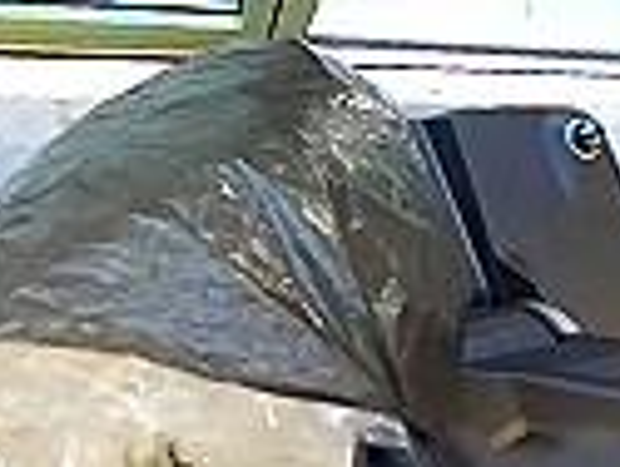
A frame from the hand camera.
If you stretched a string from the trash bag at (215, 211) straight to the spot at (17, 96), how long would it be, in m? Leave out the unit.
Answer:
0.744
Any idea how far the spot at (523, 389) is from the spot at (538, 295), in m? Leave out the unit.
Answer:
0.243
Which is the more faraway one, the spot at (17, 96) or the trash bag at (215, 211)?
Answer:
spot at (17, 96)
